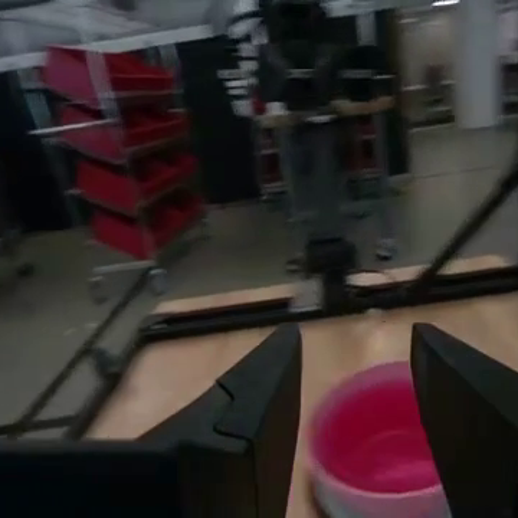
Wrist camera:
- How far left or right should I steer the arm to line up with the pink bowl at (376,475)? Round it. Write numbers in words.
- four centimetres to the right
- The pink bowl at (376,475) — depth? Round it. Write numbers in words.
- thirty-eight centimetres
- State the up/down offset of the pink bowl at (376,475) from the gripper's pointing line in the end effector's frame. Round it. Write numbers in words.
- twenty-four centimetres down
